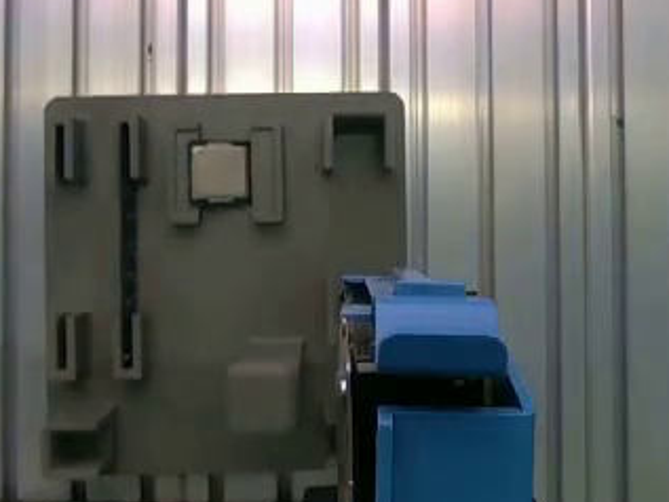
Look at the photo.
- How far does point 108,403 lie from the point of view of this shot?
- 19.1 in
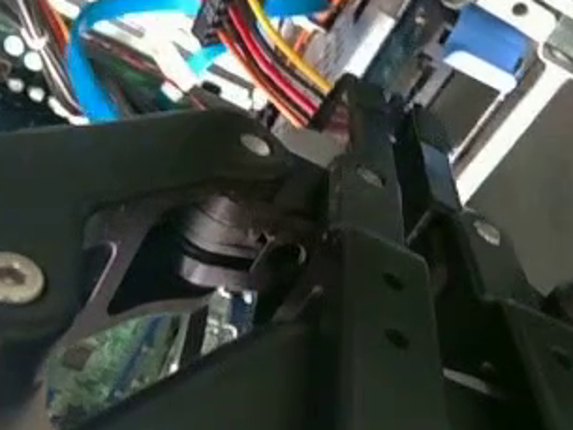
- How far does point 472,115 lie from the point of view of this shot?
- 6.8 in
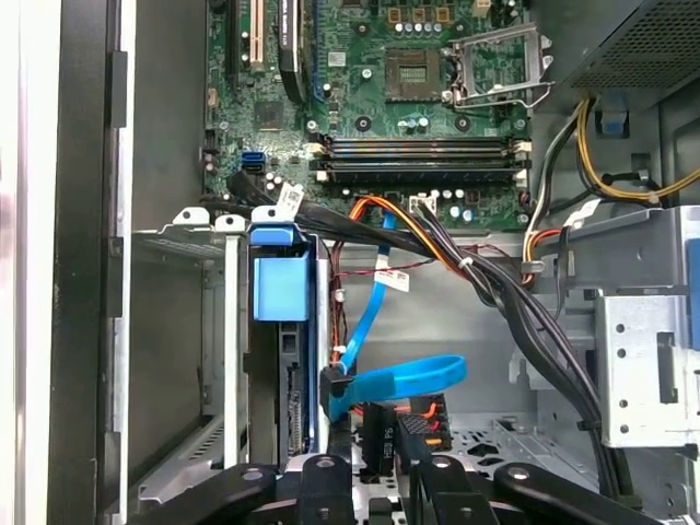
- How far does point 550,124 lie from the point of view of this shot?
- 13.2 in
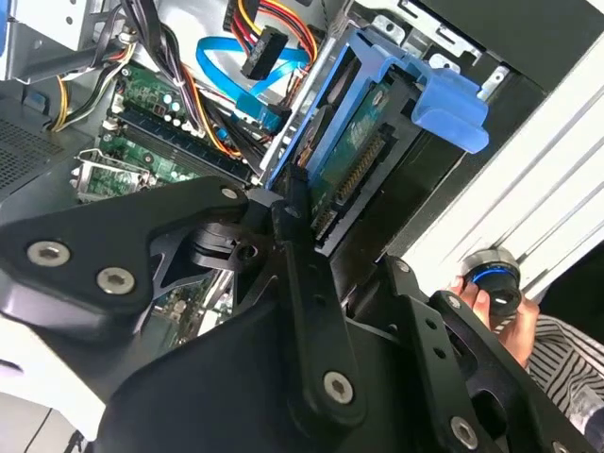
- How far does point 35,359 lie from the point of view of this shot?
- 2.5 in
